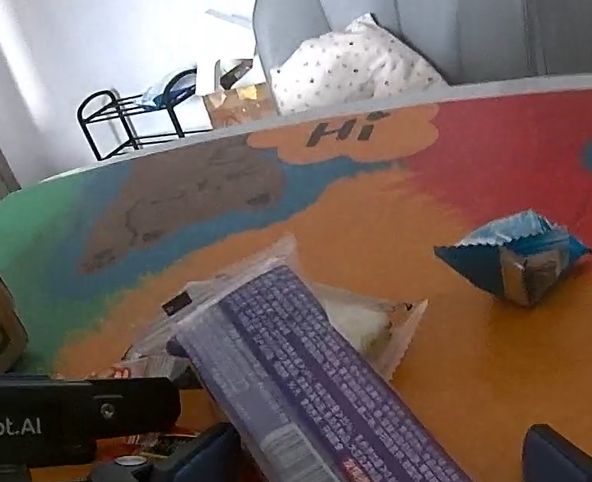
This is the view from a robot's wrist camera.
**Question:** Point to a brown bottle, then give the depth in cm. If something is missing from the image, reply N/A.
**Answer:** N/A

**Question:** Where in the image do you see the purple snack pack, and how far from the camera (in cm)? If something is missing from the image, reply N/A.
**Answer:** <339, 441>, 13.0 centimeters

